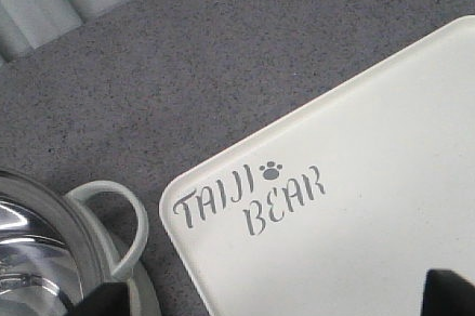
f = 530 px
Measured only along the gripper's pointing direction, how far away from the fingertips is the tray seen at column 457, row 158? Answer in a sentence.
That'd be 34.6 centimeters.
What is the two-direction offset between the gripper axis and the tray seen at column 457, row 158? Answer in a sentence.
Move 16.9 centimeters to the right and 9.0 centimeters down.
